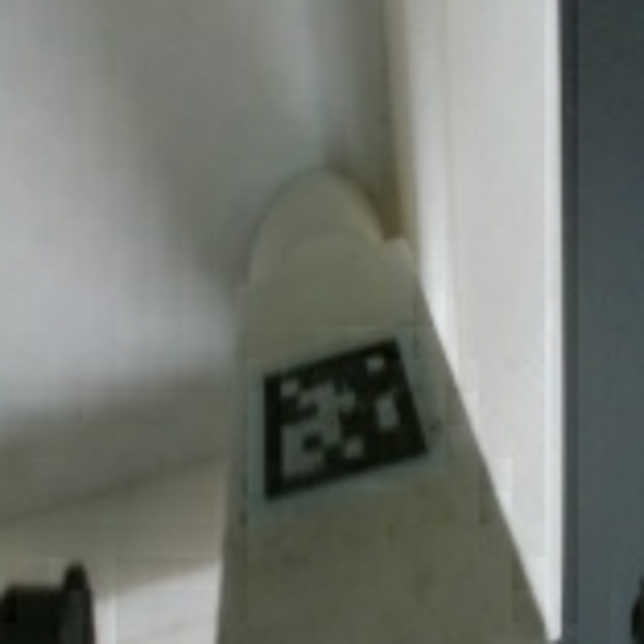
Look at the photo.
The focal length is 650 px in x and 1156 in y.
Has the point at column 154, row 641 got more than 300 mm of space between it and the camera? nope
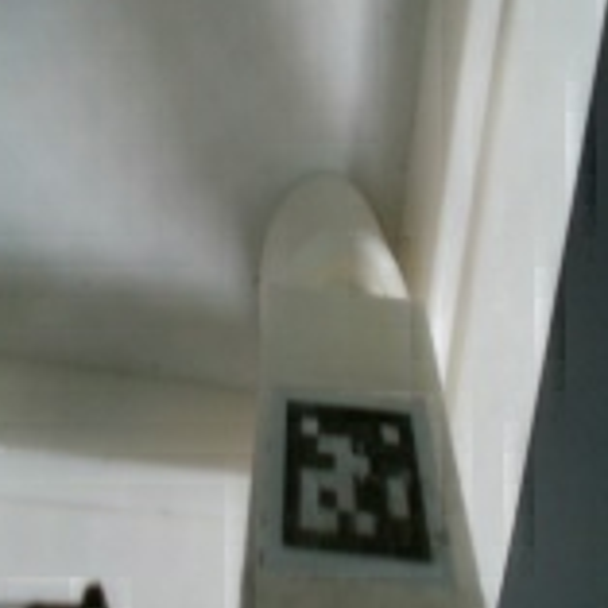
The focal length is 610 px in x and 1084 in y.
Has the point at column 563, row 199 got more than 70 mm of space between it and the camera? yep
